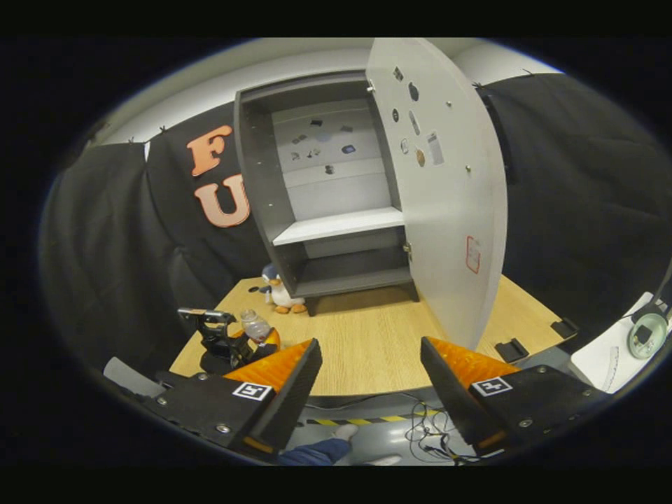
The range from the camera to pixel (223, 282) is 118 centimetres.
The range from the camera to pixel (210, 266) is 113 centimetres.
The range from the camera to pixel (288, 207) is 82 centimetres.
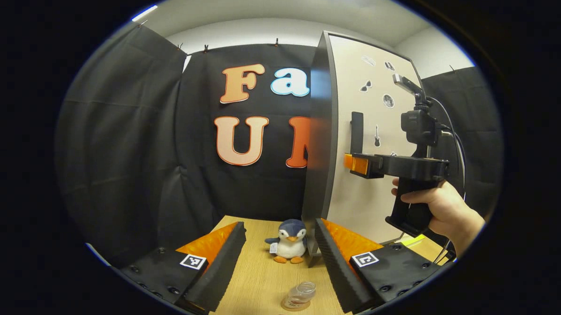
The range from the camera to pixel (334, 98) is 33 centimetres.
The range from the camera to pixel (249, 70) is 82 centimetres.
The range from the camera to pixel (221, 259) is 7 centimetres.
